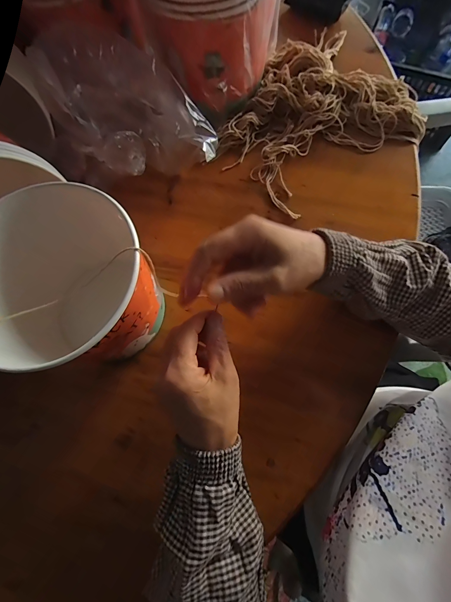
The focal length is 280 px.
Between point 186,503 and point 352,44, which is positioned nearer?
point 186,503

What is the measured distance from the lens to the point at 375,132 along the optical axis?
1.306ft

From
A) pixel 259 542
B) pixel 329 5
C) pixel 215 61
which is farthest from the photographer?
pixel 329 5

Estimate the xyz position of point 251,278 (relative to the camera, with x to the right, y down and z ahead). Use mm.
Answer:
(20, -17, 211)

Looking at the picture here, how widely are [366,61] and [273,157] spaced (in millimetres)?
240

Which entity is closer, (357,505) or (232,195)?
(357,505)

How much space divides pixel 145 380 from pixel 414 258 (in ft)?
1.028

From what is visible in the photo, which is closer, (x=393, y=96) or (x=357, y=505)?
(x=357, y=505)

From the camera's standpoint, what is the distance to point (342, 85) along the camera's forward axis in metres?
0.402

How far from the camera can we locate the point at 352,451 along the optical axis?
317 mm

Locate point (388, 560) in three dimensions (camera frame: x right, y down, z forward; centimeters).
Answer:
(10.9, 17.3, 17.8)

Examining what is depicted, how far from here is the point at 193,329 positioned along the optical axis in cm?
22.7

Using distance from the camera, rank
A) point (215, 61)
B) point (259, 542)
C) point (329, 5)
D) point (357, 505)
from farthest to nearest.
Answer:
point (329, 5), point (215, 61), point (259, 542), point (357, 505)

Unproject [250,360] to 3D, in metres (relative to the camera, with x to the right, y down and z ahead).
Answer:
(0.029, 0.071, 0.326)

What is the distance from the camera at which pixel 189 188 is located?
399 mm

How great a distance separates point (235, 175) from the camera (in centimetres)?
40.0

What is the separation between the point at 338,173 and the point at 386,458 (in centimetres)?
35.2

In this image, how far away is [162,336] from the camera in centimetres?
34.4

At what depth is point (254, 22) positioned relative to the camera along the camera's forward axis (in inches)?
12.61

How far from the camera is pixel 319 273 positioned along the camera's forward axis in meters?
0.223

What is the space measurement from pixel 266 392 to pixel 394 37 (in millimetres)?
1495

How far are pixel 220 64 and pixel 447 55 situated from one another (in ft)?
4.164

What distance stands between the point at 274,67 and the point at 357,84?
0.123m
